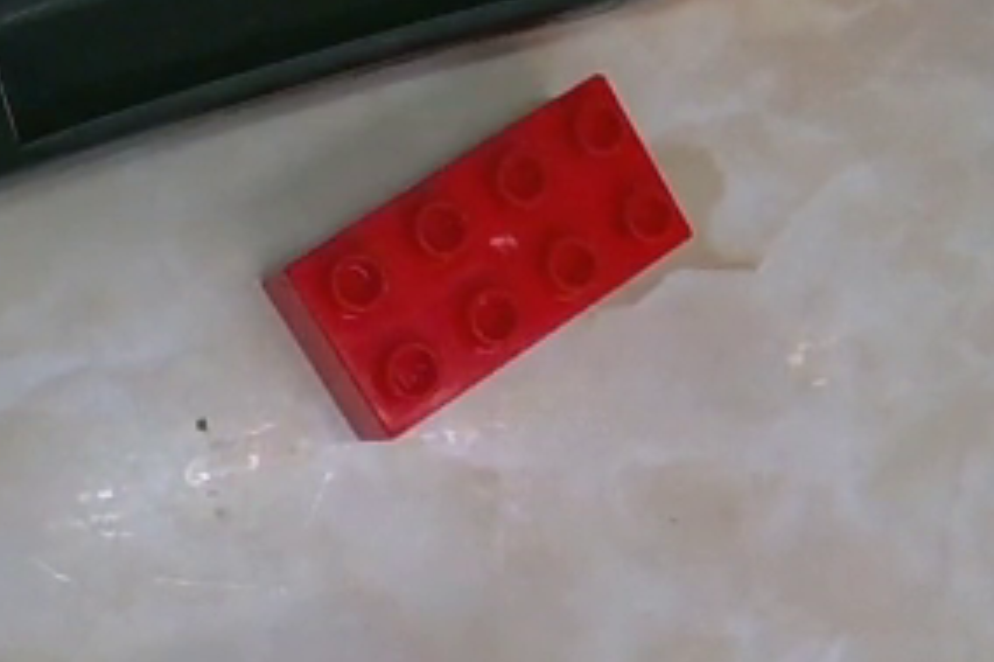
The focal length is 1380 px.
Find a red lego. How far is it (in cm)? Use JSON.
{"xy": [414, 306], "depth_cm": 21.9}
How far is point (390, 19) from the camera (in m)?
0.200
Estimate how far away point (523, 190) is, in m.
0.223
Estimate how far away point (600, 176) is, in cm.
22.8
